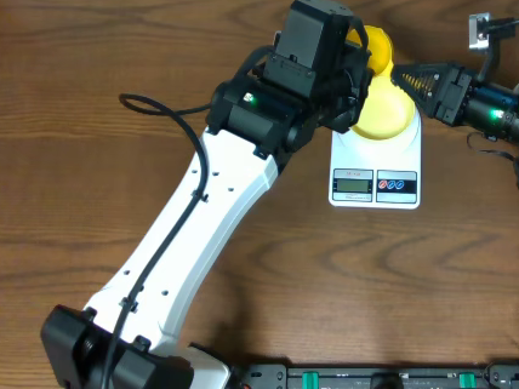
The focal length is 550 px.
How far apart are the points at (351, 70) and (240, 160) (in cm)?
21.4
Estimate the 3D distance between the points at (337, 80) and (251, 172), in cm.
17.9
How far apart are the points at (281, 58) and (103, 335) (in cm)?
28.3
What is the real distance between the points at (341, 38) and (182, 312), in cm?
27.9
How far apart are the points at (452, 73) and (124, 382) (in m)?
0.450
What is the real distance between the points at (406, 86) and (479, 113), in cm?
9.4
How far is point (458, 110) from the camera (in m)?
0.622
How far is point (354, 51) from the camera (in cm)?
60.7
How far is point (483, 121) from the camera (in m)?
0.634
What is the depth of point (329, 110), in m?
0.585
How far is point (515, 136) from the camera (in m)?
0.620
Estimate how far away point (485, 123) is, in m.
0.633
